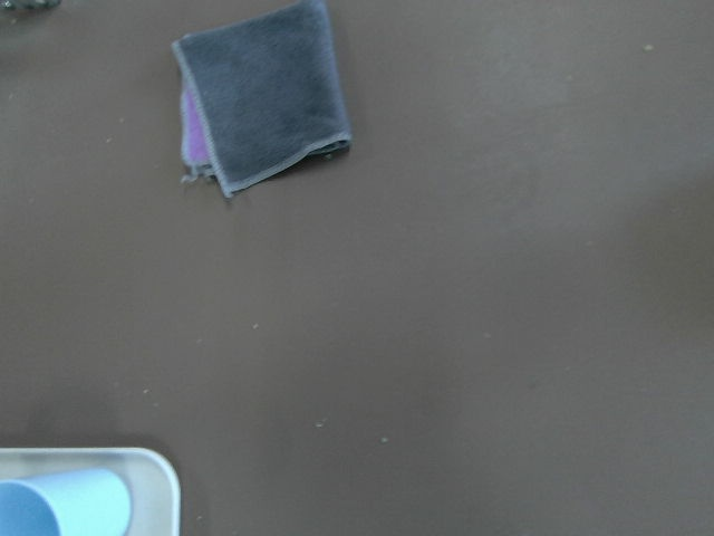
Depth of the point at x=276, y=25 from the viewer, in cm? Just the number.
41.4

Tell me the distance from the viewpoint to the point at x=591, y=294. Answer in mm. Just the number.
348

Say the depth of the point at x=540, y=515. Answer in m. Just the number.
0.330

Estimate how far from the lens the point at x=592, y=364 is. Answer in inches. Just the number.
13.4

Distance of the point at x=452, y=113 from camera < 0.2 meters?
no

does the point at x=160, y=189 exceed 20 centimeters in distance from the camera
yes

